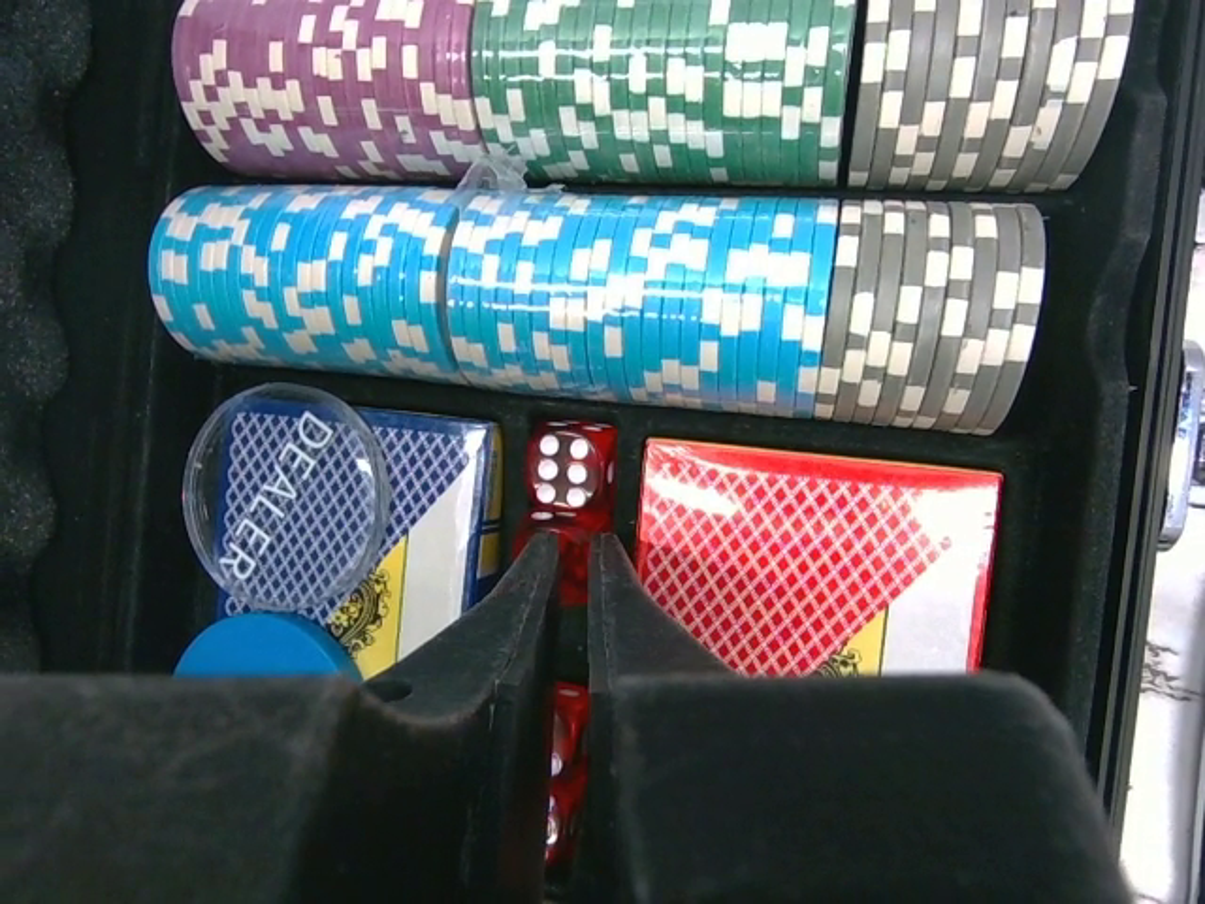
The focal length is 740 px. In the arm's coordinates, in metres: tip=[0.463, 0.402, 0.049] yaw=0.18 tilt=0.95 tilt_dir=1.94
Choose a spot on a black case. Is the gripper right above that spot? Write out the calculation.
Black case: pixel (123, 594)
Going straight down, the gripper lands at: (579, 553)
Offset right in the image ≈ -0.101 m
Offset up in the image ≈ -0.009 m
Image right, in the arm's axes = (cos(yaw), sin(yaw)) = (cos(0.18), sin(0.18)) = (0.984, 0.179)
Image up, in the arm's axes = (-sin(yaw), cos(yaw)) = (-0.179, 0.984)
Move = offset right · image right + offset up · image up = -0.101 · (0.984, 0.179) + (-0.009) · (-0.179, 0.984) = (-0.098, -0.027) m
New position = tip + move = (0.463, 0.402) + (-0.098, -0.027) = (0.365, 0.375) m
Length of the move = √((-0.098)² + (-0.027)²) = 0.102 m
Lined up (within 0.02 m)? 0.102 ≥ 0.02, so no
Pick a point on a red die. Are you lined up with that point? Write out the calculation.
Red die: pixel (571, 456)
Going straight down, the gripper lands at: (579, 553)
Offset right in the image ≈ -0.002 m
Offset up in the image ≈ 0.020 m
Image right, in the arm's axes = (cos(yaw), sin(yaw)) = (cos(0.18), sin(0.18)) = (0.984, 0.179)
Image up, in the arm's axes = (-sin(yaw), cos(yaw)) = (-0.179, 0.984)
Move = offset right · image right + offset up · image up = -0.002 · (0.984, 0.179) + 0.020 · (-0.179, 0.984) = (-0.006, 0.019) m
New position = tip + move = (0.463, 0.402) + (-0.006, 0.019) = (0.457, 0.421) m
Length of the move = √((-0.006)² + 0.019²) = 0.01992 m
Lined up (within 0.02 m)? 0.01992 < 0.02, so yes
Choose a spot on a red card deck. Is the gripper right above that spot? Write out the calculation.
Red card deck: pixel (801, 564)
Going straight down, the gripper lands at: (579, 553)
Offset right in the image ≈ 0.043 m
Offset up in the image ≈ -0.002 m
Image right, in the arm's axes = (cos(yaw), sin(yaw)) = (cos(0.18), sin(0.18)) = (0.984, 0.179)
Image up, in the arm's axes = (-sin(yaw), cos(yaw)) = (-0.179, 0.984)
Move = offset right · image right + offset up · image up = 0.043 · (0.984, 0.179) + (-0.002) · (-0.179, 0.984) = (0.043, 0.006) m
New position = tip + move = (0.463, 0.402) + (0.043, 0.006) = (0.506, 0.408) m
Length of the move = √(0.043² + 0.006²) = 0.043 m
Lined up (within 0.02 m)? 0.043 ≥ 0.02, so no
